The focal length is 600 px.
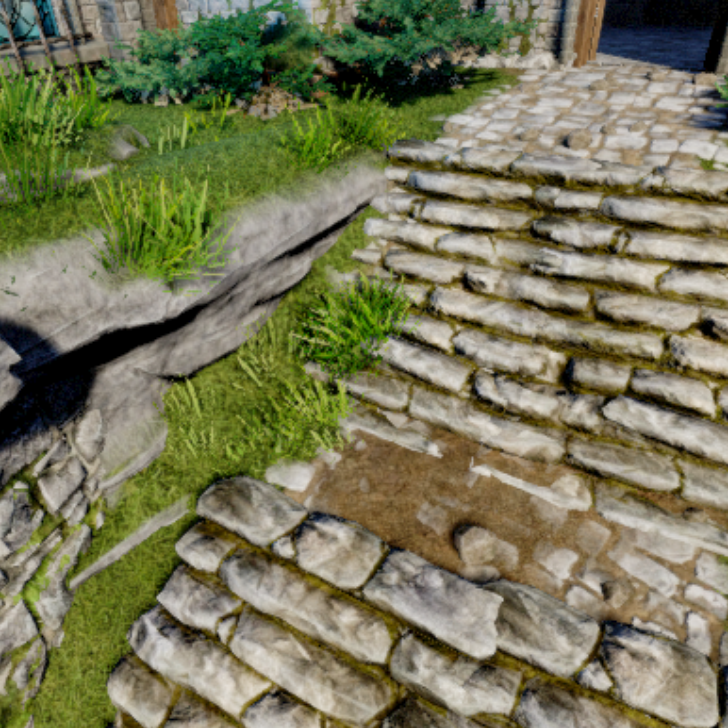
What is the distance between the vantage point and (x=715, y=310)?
17.8ft

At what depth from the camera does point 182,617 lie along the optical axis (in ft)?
15.7

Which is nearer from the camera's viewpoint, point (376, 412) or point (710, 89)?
point (376, 412)

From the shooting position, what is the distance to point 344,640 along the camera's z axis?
4.35m

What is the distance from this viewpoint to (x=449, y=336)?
19.3 ft

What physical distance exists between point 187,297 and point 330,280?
6.43 feet

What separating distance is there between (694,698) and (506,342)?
304cm

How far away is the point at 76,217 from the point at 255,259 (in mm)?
1494

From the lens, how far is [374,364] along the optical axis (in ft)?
19.8

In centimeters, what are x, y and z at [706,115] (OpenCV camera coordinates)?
(396, -290, 708)

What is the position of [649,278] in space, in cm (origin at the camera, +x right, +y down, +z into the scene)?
(260, -80, 561)

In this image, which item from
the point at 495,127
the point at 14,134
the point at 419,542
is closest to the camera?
the point at 419,542

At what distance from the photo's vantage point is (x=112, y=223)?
15.5 feet

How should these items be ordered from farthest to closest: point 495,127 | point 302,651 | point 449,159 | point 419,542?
point 495,127 → point 449,159 → point 419,542 → point 302,651

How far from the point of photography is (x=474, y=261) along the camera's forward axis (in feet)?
20.7

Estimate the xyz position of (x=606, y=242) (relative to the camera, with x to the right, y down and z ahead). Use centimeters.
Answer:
(234, -119, 591)

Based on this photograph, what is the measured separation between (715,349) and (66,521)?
18.6 feet

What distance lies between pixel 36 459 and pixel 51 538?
68 centimetres

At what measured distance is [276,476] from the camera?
538 centimetres

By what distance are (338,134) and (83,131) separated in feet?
8.83

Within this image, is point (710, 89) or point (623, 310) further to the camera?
point (710, 89)

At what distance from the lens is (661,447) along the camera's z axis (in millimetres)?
5018

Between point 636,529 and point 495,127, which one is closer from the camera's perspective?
point 636,529
